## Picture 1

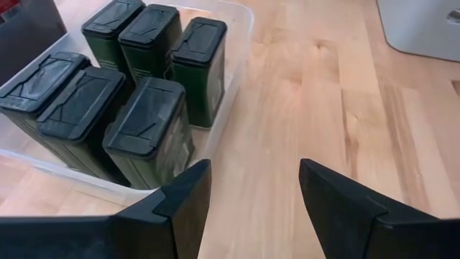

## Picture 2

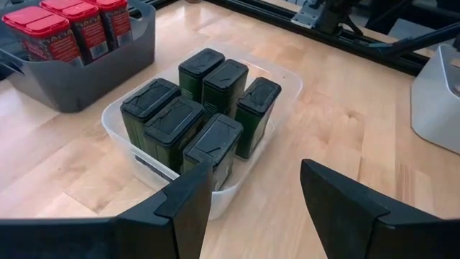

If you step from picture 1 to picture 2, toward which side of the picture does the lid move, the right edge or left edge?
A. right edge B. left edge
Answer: A
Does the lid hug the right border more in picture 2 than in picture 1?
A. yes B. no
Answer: A
